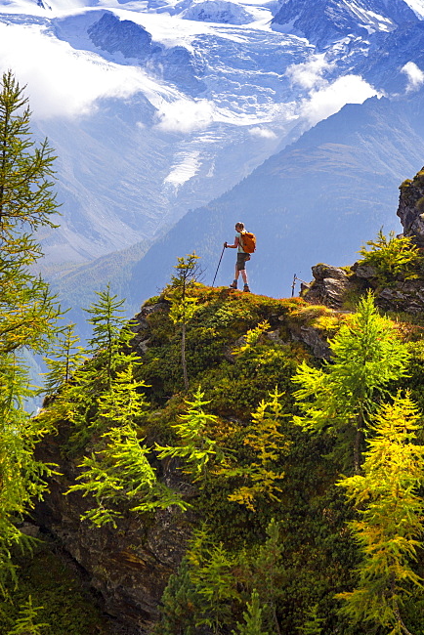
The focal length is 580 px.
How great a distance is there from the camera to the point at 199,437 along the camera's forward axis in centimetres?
1943

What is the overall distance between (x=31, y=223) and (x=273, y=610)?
12932 mm

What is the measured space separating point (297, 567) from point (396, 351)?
6.85m

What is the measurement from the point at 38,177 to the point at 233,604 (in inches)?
548

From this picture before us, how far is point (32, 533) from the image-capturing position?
76.7ft

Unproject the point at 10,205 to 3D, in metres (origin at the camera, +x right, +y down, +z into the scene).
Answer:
(-6.34, -3.51, 17.63)

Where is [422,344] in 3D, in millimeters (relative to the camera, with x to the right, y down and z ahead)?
(7576, 944, 21702)

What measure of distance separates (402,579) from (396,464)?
114 inches

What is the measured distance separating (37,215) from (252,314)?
12.1 metres

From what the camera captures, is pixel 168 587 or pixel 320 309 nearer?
pixel 168 587

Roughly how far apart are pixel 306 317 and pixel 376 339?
814 centimetres

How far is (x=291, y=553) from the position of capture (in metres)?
17.3

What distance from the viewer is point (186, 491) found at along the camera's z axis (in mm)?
20087

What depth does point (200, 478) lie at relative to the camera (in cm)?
1979

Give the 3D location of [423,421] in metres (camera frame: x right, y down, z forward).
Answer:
(6.47, 3.18, 18.59)

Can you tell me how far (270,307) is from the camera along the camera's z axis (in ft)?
87.8

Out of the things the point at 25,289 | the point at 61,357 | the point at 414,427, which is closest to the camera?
the point at 414,427

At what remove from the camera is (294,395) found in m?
19.7

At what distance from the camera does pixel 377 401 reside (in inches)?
746

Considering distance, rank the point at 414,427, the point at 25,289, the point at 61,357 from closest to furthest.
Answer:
1. the point at 414,427
2. the point at 25,289
3. the point at 61,357

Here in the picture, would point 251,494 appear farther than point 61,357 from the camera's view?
No

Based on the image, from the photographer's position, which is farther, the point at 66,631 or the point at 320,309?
the point at 320,309

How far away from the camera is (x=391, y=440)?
14851 mm
